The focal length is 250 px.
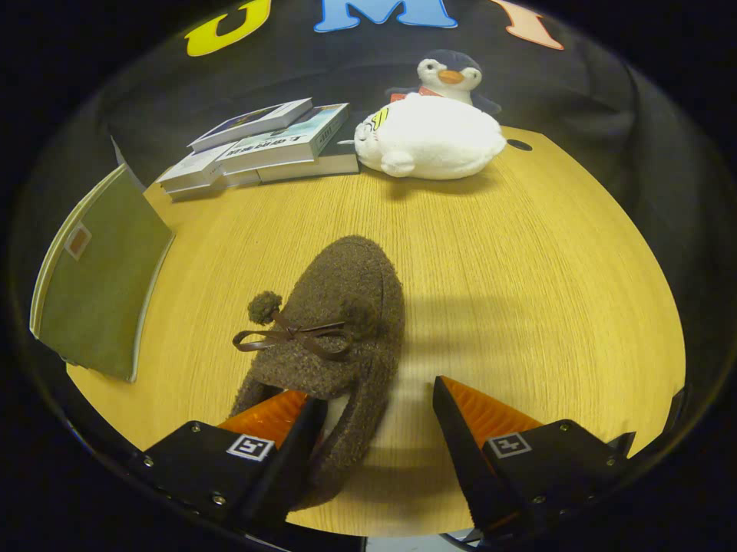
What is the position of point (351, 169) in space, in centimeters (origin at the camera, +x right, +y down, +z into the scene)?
(-2.6, -17.7, 33.2)

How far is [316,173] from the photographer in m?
0.340

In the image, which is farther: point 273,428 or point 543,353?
point 543,353

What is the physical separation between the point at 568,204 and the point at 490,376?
301mm

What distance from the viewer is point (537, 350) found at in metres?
0.164

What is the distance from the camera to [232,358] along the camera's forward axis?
0.644 ft

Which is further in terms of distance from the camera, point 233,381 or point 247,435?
point 233,381

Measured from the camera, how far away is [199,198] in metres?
0.384

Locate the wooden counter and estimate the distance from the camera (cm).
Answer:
(536,291), 19.5 cm

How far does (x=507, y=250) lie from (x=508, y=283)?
46 millimetres

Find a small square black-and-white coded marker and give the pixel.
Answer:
[250,447]

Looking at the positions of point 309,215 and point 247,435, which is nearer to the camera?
point 247,435

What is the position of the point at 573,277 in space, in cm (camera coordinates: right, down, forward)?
(20.9, 0.0, 19.7)

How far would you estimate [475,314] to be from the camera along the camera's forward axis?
19.3 centimetres

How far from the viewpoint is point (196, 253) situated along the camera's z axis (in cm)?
29.2

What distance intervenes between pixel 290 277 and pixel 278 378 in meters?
0.134

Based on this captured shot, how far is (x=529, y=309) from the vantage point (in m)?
0.187

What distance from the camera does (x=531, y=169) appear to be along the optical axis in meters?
0.319

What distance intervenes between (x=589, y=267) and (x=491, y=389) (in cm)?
19.5
